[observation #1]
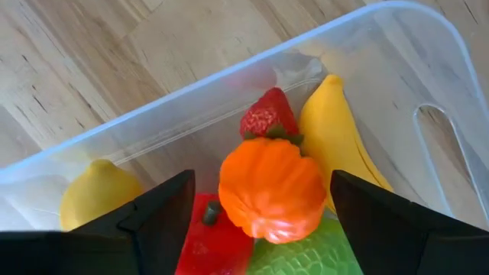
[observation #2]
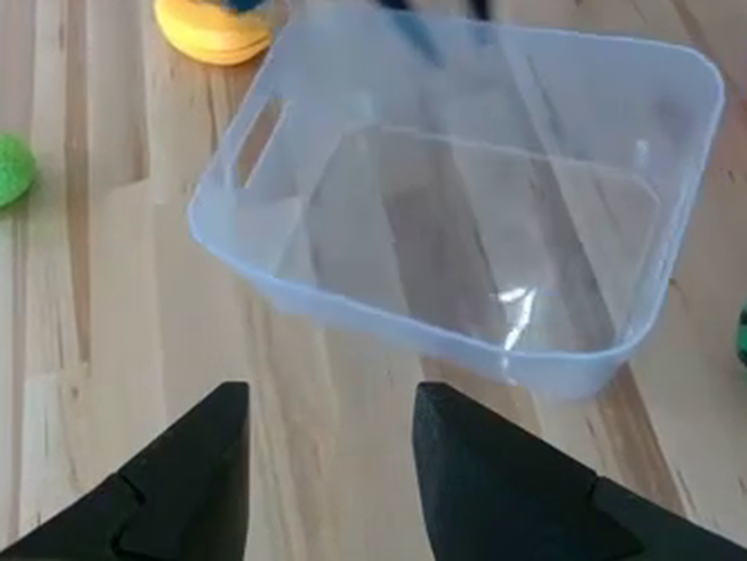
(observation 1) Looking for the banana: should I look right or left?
right
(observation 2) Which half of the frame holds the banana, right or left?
left
